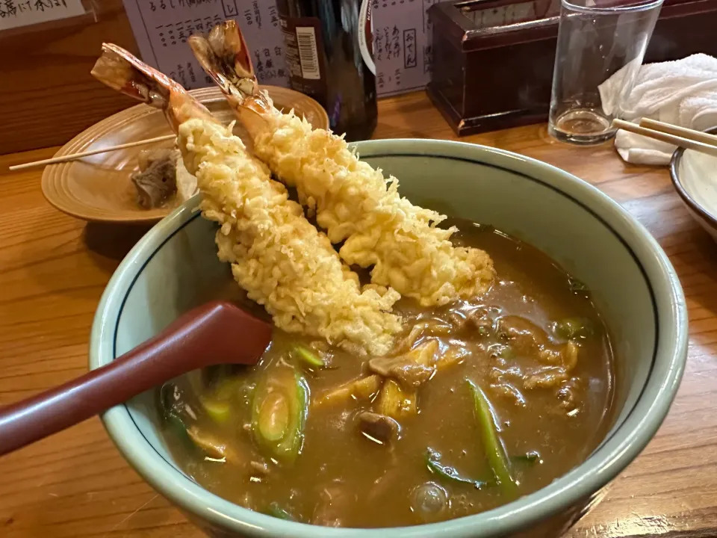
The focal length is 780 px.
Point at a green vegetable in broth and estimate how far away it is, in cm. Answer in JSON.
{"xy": [491, 441], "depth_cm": 25.4}
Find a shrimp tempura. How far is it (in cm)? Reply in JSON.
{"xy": [261, 223], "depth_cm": 28.5}
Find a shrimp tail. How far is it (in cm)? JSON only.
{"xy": [147, 85], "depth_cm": 30.2}
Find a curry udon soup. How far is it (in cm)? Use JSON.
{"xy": [408, 408], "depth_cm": 26.8}
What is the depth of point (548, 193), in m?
0.30
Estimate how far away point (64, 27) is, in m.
0.42
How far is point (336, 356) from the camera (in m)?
0.29
